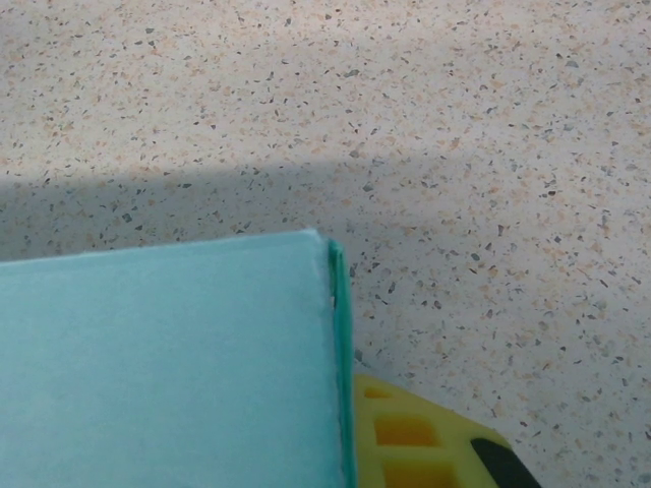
The depth of point 393,150 is 6.7 in.
Between point 317,62 and point 393,314, the greater distance from the camera belongs to point 317,62.
Looking through the camera, point 124,242 is about 6.5 in away.
For point 429,436 versus point 543,40, the deeper object is point 543,40.
